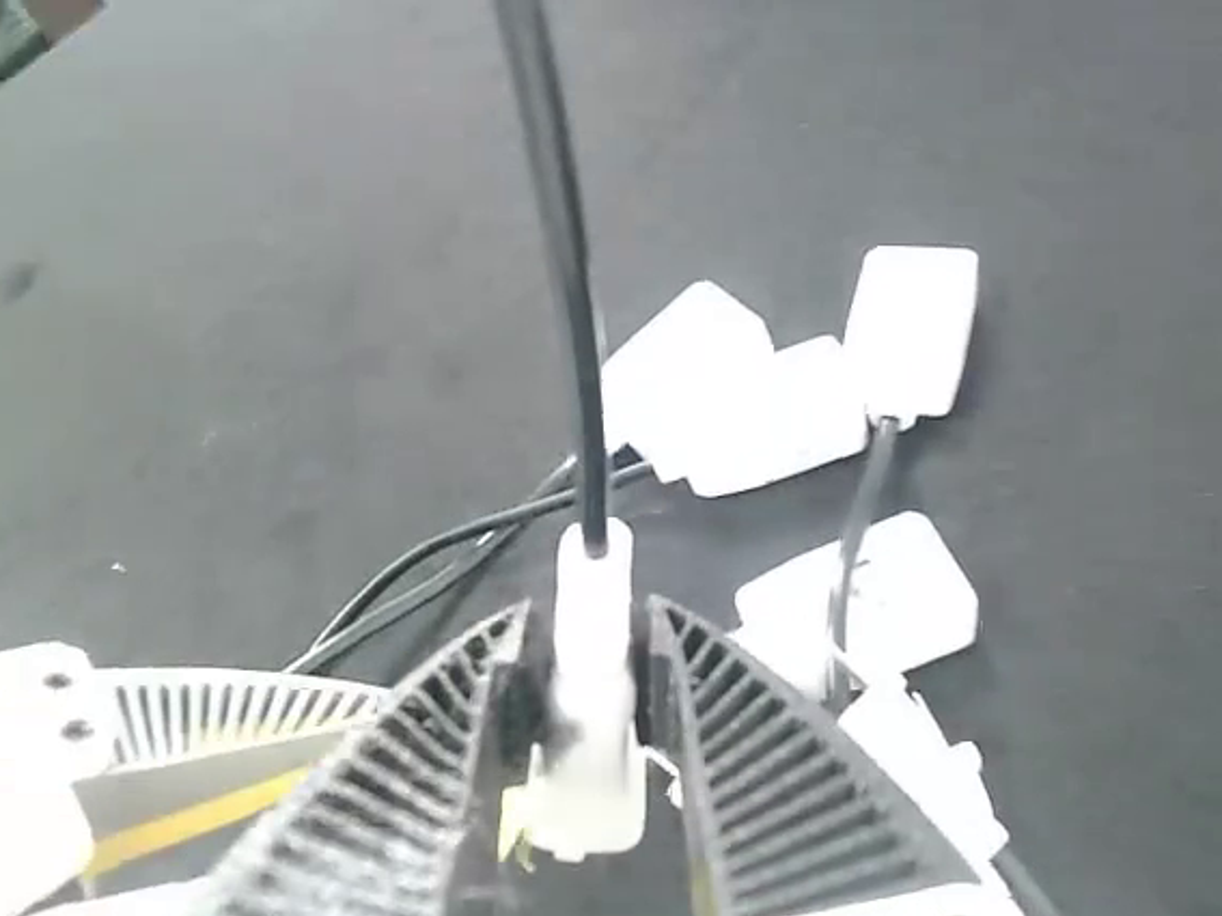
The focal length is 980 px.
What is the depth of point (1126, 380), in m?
0.264
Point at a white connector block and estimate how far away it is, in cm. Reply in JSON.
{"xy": [587, 785], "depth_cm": 12.8}
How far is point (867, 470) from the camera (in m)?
0.254
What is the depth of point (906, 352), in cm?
26.2
